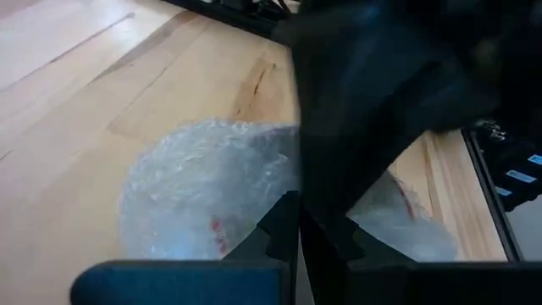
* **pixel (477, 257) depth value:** 25.1 cm.
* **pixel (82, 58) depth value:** 27.2 cm.
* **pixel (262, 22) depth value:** 38.8 cm.
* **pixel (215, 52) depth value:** 33.8 cm.
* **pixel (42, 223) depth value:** 17.5 cm.
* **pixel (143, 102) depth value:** 25.8 cm.
